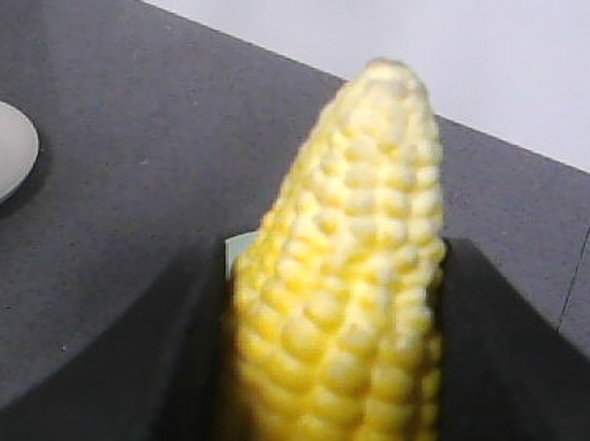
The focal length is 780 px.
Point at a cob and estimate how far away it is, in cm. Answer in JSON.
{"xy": [327, 402], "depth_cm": 10.1}
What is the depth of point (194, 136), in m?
0.87
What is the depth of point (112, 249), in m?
0.71
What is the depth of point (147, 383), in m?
0.08
